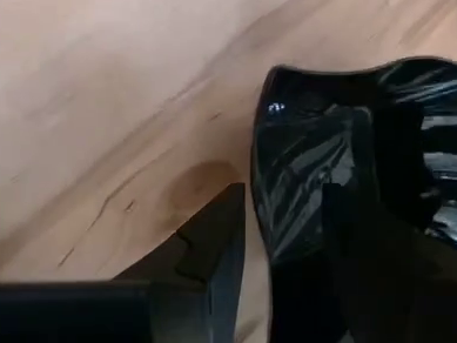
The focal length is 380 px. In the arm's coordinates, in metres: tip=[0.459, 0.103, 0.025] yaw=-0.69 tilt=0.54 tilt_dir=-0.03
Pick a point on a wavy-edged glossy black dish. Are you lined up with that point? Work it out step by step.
Wavy-edged glossy black dish: at (364, 132)
Where the gripper would land: (287, 198)
Offset right in the image ~ 0.026 m
Offset up in the image ~ 0.019 m
Image right, in the arm's axes = (cos(yaw), sin(yaw)) = (cos(-0.69), sin(-0.69)) = (0.771, -0.637)
Image up, in the arm's axes = (-sin(yaw), cos(yaw)) = (0.637, 0.771)
Move = offset right * image right + offset up * image up = 0.026 * (0.771, -0.637) + 0.019 * (0.637, 0.771) = (0.032, -0.002) m
Target = tip + move = (0.459, 0.103) + (0.032, -0.002) = (0.491, 0.101) m
Distance to move = sqrt(0.032**2 + (-0.002)**2) = 0.032 m
Lined up (within 0.02 m)? 0.032 >= 0.02, so no
